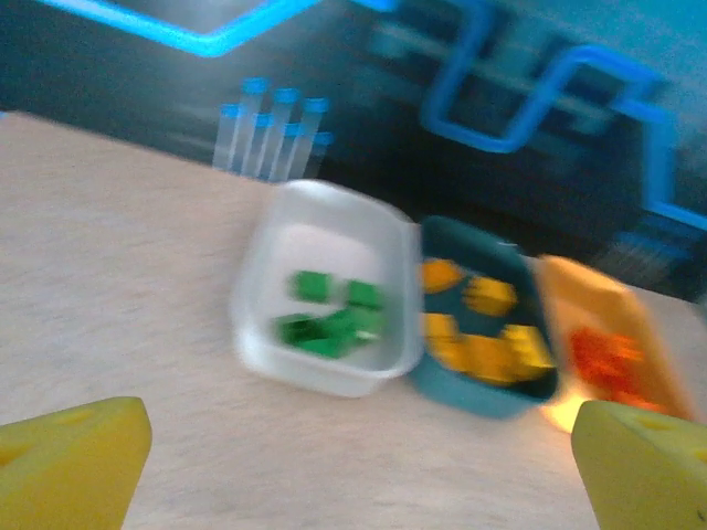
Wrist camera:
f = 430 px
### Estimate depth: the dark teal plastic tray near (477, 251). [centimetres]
Depth: 57.5 centimetres.

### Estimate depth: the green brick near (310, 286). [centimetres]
Depth: 45.4 centimetres.

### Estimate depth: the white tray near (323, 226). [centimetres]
Depth: 53.8 centimetres.

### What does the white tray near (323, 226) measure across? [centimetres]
My estimate is 17.1 centimetres.

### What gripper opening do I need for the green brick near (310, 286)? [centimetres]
Close to 4.4 centimetres.

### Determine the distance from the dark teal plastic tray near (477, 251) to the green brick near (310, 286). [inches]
roughly 9.7 inches

